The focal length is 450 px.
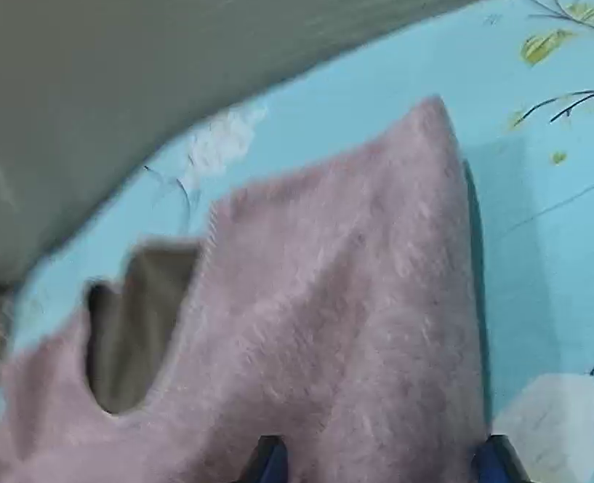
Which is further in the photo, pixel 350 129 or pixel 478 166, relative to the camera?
pixel 350 129

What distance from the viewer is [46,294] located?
43.9 centimetres

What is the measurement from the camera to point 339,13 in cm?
26.7

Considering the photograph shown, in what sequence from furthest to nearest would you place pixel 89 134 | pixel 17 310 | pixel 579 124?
pixel 17 310 > pixel 89 134 > pixel 579 124

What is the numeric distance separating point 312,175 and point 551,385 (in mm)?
115

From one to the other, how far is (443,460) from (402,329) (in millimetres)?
34

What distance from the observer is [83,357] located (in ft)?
0.928

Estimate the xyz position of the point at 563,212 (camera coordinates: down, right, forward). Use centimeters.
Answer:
(-1.1, 7.5, 11.2)

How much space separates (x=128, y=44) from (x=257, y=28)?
10.4 cm

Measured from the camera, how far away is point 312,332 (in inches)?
5.16

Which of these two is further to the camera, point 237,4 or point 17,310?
point 17,310

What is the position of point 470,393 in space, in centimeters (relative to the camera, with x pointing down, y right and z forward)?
(3.7, 4.2, 9.9)

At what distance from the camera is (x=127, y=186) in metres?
0.370

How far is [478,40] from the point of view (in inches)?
7.03

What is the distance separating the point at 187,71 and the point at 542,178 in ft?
0.907

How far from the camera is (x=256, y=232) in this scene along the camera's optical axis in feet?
0.577

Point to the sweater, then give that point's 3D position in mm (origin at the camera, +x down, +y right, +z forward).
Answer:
(328, 318), at (23, 9, 131)

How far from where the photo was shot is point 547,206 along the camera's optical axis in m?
0.116
